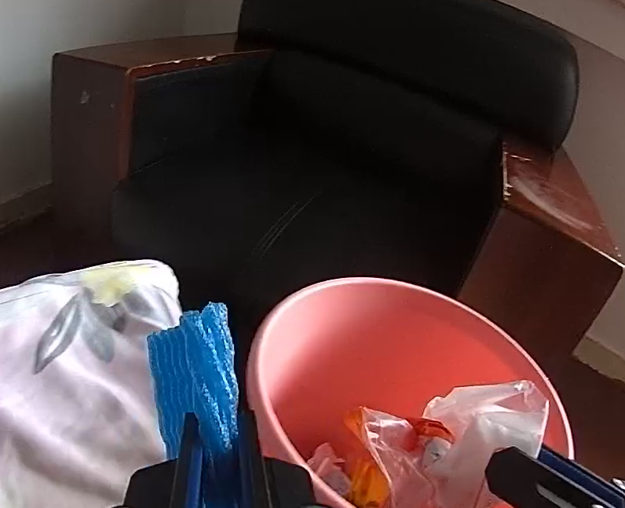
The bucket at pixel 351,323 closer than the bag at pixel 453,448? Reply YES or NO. NO
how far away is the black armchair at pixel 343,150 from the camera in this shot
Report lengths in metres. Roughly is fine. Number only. 1.01
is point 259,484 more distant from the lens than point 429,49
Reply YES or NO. NO
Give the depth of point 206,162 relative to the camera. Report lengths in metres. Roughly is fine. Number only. 0.85
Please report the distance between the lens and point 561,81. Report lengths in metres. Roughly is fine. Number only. 0.90
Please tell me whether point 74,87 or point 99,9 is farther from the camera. point 99,9
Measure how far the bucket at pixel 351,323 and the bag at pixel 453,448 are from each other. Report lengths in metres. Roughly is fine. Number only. 0.21
